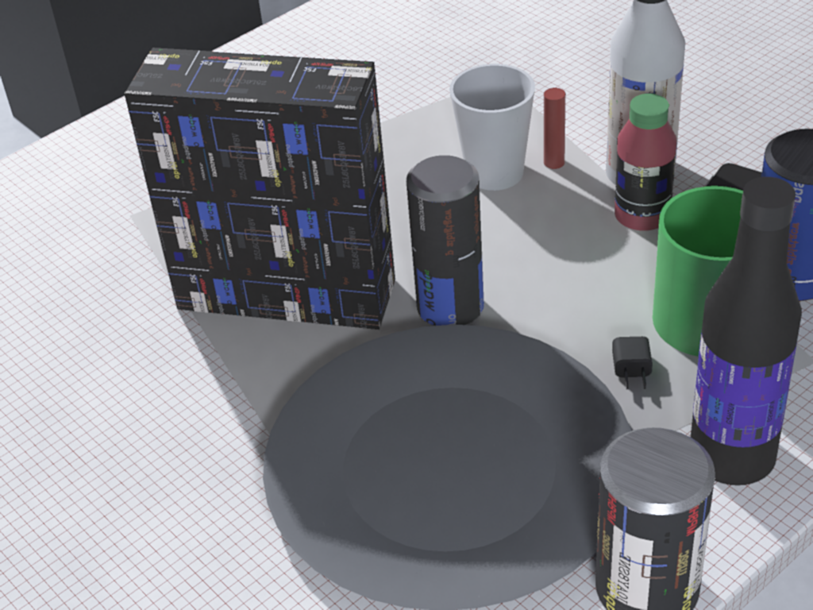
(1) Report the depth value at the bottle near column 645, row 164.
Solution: approx. 110.5 cm
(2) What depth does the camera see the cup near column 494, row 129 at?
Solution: approx. 115.0 cm
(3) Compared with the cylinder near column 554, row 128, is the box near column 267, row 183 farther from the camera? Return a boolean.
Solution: false
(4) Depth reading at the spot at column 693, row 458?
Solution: approx. 81.4 cm
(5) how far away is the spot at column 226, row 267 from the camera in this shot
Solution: approx. 107.3 cm
